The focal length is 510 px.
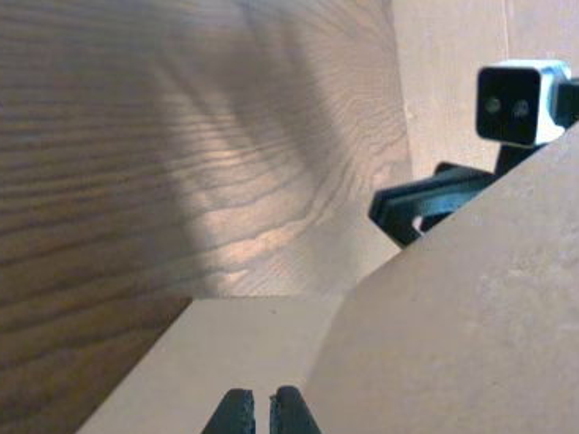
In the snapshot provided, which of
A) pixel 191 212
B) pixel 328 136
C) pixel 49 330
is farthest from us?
pixel 328 136

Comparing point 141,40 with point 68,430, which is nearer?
point 68,430

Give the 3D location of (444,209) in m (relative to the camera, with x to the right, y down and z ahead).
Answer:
(0.075, -0.004, 0.255)

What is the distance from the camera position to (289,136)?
1.527 ft

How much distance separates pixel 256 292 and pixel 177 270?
0.321 ft

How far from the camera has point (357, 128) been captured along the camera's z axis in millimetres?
660

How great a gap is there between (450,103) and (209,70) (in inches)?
25.72

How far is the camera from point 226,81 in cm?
37.2

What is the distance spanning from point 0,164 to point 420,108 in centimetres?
82.3

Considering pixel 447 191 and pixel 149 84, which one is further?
pixel 149 84

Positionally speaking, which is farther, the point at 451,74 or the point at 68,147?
the point at 451,74

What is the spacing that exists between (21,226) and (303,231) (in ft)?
0.976

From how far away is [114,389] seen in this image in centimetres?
24.4

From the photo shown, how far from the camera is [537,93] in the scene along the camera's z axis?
26.2 centimetres

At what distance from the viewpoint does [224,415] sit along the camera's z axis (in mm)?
78

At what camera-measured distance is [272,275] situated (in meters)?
0.411

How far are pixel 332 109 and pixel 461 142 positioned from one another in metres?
0.409

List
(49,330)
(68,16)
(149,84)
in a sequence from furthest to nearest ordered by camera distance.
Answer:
(149,84) → (68,16) → (49,330)

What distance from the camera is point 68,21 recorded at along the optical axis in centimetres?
24.0

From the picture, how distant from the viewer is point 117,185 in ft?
0.853

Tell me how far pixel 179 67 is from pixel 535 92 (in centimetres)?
20.2

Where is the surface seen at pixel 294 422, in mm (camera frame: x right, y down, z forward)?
(1, 31, 77)

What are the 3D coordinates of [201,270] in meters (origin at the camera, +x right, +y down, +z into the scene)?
(-0.056, 0.034, 0.322)
